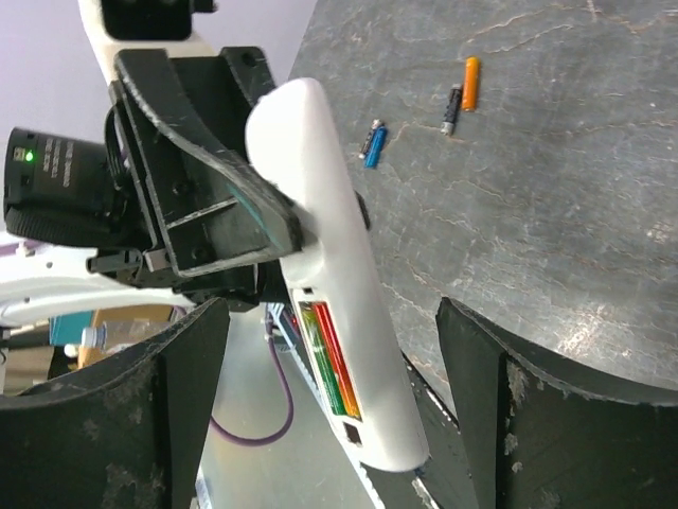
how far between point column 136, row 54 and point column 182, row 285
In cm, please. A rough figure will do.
Looks like 25cm.
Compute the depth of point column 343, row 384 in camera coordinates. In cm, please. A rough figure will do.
15cm, roughly.
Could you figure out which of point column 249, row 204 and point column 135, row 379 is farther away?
Point column 249, row 204, it's more distant.
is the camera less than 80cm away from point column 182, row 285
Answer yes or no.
Yes
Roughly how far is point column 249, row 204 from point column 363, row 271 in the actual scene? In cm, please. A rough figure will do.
Looks like 5cm.
